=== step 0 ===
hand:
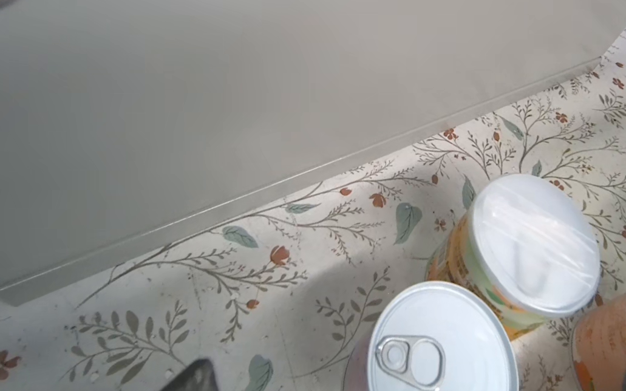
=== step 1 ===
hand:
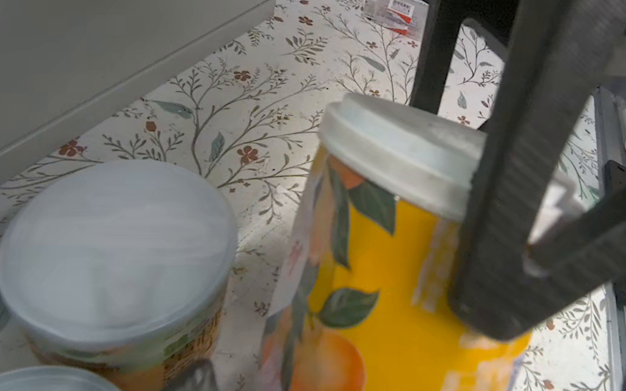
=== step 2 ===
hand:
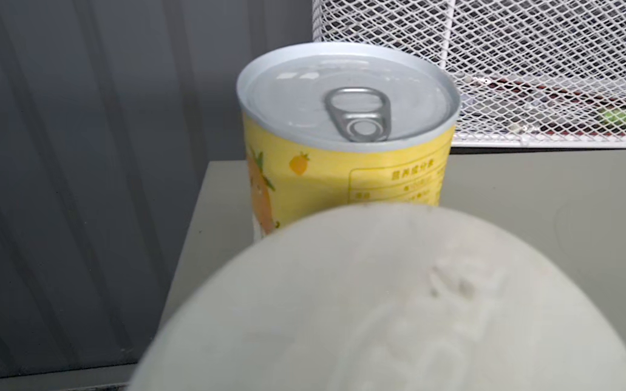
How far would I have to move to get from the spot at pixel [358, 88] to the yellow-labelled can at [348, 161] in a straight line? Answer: 1.4 in
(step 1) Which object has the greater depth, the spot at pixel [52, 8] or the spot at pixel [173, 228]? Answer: The spot at pixel [52, 8]
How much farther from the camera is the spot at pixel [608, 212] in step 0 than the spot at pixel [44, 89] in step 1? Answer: 1.7 in
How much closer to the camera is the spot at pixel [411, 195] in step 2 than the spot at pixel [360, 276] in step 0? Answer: 5.8 in
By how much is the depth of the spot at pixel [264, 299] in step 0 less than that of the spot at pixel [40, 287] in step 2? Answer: 9.1 in
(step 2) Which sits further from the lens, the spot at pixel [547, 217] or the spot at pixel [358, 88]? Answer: The spot at pixel [547, 217]
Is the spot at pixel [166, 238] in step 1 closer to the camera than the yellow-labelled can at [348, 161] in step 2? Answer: No
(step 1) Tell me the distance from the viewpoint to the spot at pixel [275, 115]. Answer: 14.4 in
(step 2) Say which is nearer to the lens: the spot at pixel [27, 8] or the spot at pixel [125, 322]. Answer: The spot at pixel [27, 8]
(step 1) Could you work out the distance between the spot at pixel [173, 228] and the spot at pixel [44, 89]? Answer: 5.7 in
